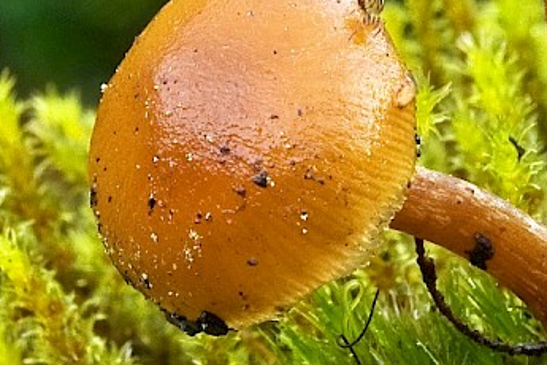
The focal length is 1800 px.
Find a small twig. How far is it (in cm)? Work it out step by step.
Pixel: (462, 324)
Opposite edges: (414, 240), (536, 354)
Apparent size = sqrt((536 - 414)**2 + (354 - 240)**2) = 167 px
Actual size ~ 1.2 cm
Depth = focal length * actual size / apparent size = 1800 * 1.2 / 167 = 12.9 cm
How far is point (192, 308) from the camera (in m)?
0.113
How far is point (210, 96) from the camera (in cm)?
11.2
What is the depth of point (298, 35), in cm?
11.3
